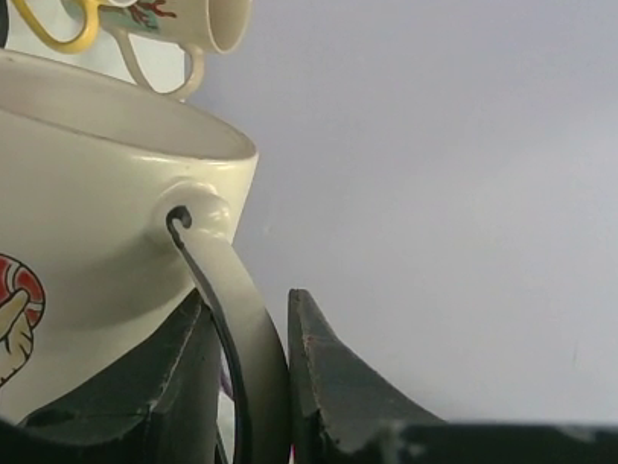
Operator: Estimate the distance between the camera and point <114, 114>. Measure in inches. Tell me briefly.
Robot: The distance from the camera to point <114, 114> is 7.8 inches.
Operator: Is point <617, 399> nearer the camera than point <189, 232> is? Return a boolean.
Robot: False
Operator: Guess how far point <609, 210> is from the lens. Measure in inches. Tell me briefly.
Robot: Point <609, 210> has a depth from the camera of 28.1 inches.
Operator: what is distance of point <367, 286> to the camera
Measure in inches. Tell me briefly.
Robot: The camera is separated from point <367, 286> by 33.7 inches.
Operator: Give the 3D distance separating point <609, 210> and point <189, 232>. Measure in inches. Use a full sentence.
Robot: The vector from point <609, 210> to point <189, 232> has a length of 27.3 inches.
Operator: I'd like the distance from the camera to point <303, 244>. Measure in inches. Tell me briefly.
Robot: By my estimate, point <303, 244> is 33.5 inches from the camera.
